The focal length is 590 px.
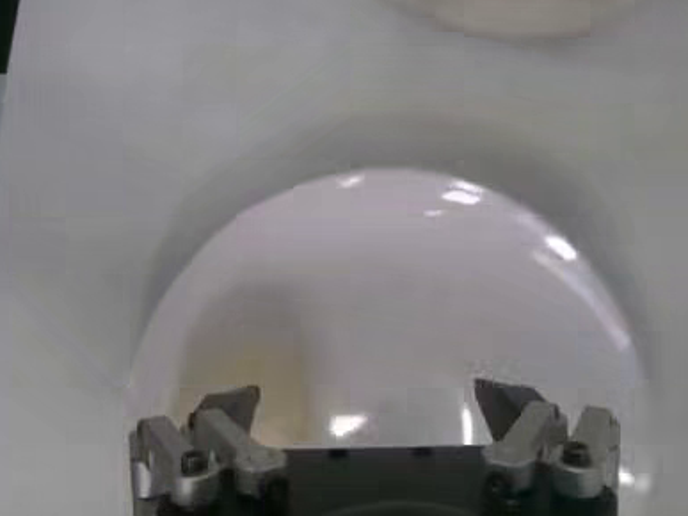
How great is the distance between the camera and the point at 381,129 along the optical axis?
38.1 cm

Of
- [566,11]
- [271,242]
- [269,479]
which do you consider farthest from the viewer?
[566,11]

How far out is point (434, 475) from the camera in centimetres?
15.6

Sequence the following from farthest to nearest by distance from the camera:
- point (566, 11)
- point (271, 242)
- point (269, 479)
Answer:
point (566, 11), point (271, 242), point (269, 479)

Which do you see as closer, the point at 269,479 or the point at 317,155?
the point at 269,479

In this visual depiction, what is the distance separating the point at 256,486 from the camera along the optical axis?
0.493ft

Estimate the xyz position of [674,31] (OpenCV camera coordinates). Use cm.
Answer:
(22.7, -15.5, 39.7)

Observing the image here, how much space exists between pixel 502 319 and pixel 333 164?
0.145 meters

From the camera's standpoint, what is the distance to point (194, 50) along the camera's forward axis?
378 mm

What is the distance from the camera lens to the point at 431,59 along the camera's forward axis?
0.386 metres

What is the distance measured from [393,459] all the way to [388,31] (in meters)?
0.303

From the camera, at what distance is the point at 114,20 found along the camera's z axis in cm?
37.6

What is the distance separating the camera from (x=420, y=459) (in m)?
0.163

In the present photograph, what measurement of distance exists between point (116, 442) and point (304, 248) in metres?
0.166

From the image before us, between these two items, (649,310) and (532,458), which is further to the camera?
(649,310)

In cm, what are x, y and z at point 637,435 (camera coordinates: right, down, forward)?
(18.1, 10.9, 35.4)

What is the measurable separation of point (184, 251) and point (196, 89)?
103 millimetres

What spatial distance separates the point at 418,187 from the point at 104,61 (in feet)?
0.703

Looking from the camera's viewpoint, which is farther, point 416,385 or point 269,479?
point 416,385

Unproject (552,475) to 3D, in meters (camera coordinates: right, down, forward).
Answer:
(0.057, 0.059, 0.157)

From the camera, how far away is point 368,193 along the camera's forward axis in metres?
0.350

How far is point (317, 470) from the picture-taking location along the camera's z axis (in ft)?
0.528

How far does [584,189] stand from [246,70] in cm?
23.4
